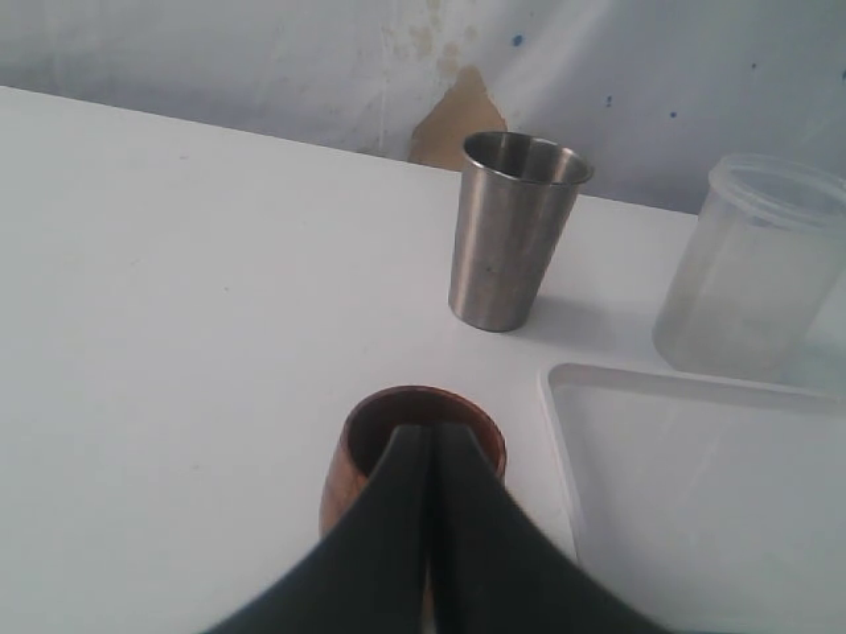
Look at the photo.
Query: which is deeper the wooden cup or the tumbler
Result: the tumbler
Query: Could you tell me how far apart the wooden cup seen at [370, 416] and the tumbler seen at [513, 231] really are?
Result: 18.5 centimeters
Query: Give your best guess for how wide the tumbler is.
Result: 7.0 centimeters
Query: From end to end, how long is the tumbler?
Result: 14.1 centimeters
